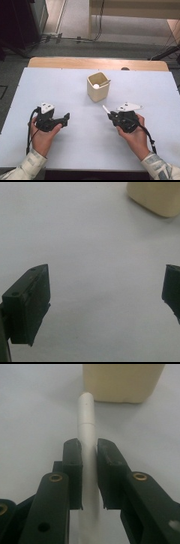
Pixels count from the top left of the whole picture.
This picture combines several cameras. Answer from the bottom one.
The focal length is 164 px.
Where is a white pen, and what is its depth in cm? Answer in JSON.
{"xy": [85, 416], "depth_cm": 10.2}
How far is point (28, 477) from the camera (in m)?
0.158
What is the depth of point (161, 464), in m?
0.158
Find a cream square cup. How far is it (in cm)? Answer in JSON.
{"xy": [123, 381], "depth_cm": 16.8}
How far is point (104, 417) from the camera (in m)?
0.191
